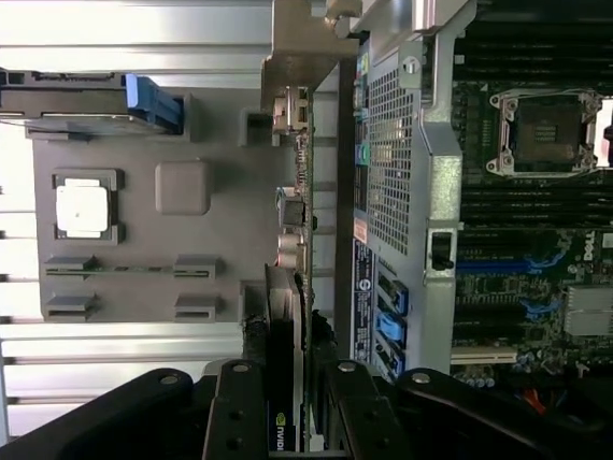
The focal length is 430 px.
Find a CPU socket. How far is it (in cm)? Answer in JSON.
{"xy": [546, 126], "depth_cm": 35.9}
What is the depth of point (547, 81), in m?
0.355
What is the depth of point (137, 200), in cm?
37.0
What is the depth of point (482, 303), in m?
0.379
